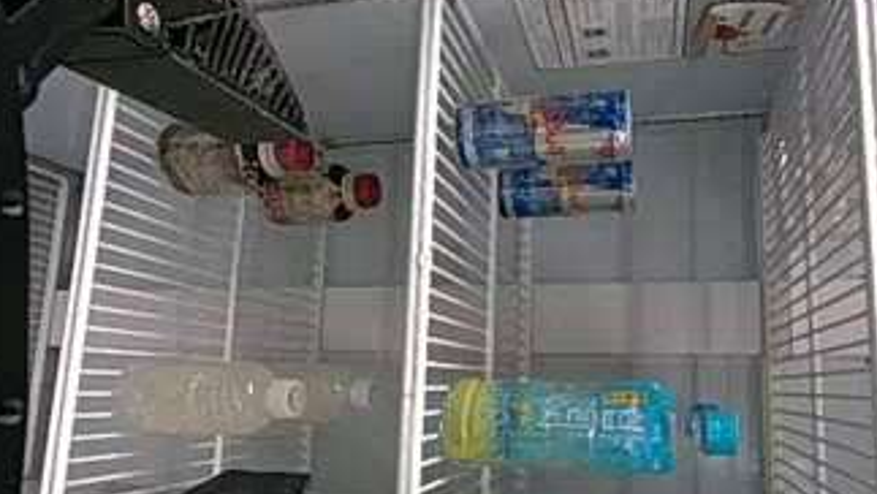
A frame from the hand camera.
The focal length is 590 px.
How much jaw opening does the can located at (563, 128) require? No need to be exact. around 0.05 metres
